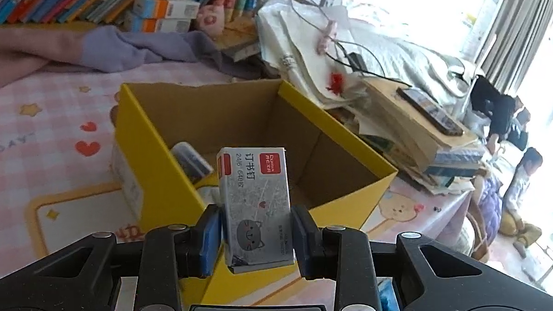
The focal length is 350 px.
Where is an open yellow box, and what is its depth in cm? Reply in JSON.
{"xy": [161, 175], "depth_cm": 27.2}
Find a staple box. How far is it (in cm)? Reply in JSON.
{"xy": [256, 205], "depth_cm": 13.6}
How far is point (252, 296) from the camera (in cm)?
30.1
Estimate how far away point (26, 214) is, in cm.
28.2
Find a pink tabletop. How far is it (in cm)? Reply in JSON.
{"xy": [28, 143], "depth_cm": 36.3}
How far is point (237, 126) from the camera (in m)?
0.472
